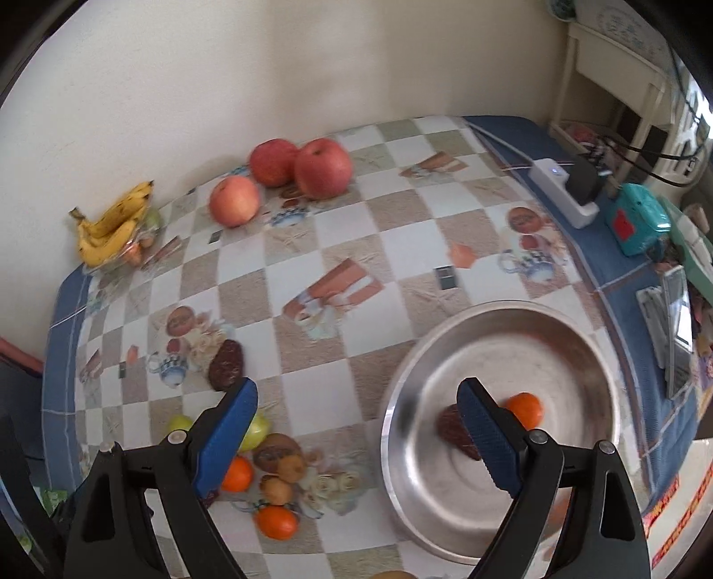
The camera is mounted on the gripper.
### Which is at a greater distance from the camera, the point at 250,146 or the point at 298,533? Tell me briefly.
That's the point at 250,146.

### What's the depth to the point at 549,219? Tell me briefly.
About 260 mm.

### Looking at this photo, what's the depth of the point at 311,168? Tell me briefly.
I'd say 287 mm.

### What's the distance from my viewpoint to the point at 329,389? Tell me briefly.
Its depth is about 235 mm.

